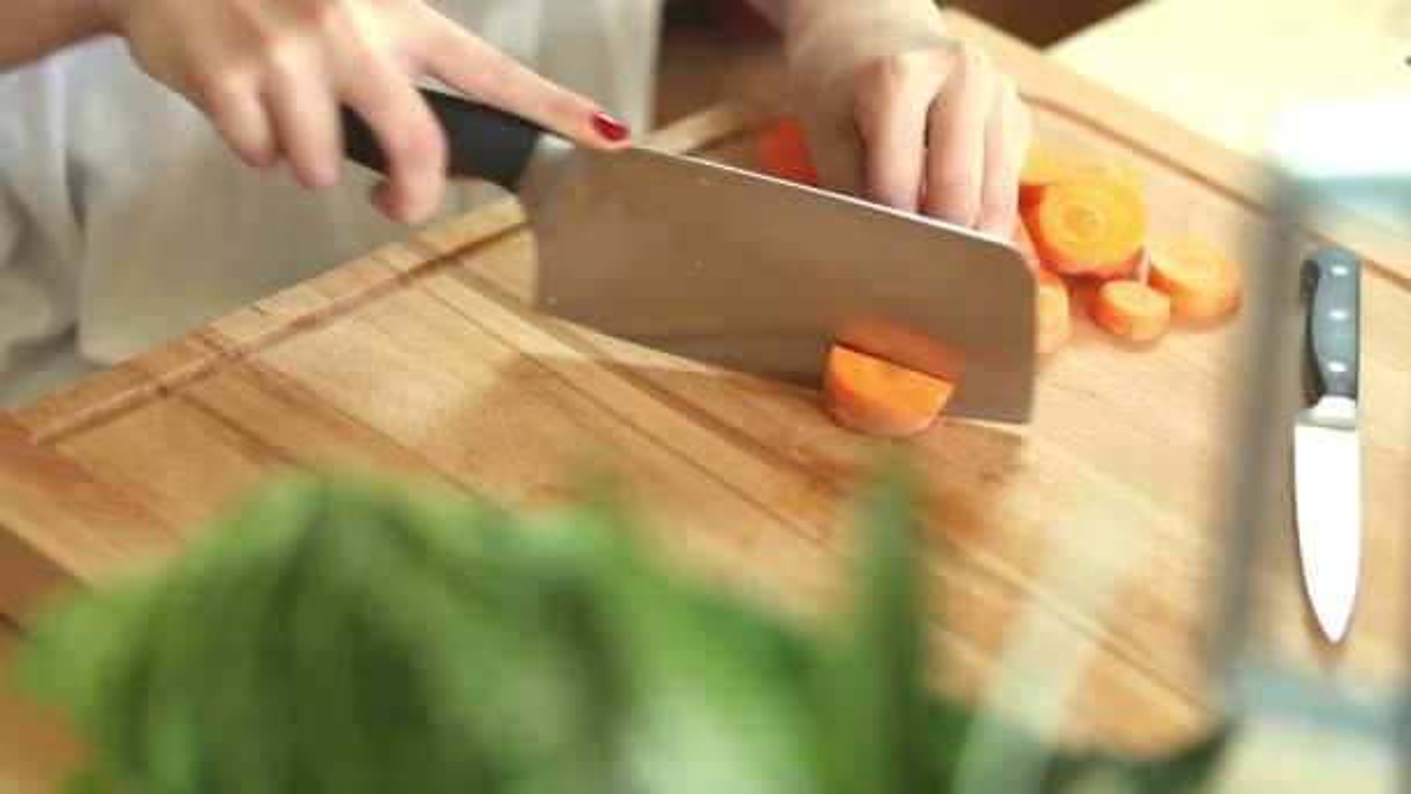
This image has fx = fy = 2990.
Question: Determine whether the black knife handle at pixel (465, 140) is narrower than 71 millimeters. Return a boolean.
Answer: true

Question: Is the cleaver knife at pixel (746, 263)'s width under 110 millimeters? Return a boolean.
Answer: true

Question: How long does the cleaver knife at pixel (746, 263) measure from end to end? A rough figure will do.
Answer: Probably 285 millimeters.

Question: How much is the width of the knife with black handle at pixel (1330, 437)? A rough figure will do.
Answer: Around 25 millimeters across.

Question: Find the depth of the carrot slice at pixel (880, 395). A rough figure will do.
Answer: Around 1181 millimeters.

